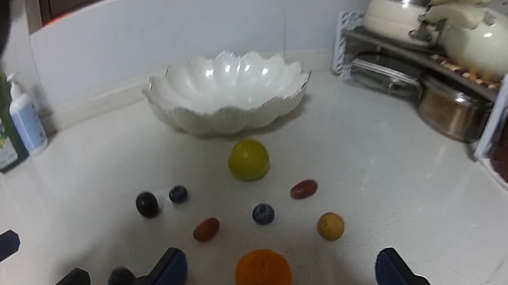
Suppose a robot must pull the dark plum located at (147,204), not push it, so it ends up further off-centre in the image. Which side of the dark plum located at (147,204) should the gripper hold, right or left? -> left
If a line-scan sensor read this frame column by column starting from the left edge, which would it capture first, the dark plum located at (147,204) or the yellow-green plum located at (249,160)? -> the dark plum
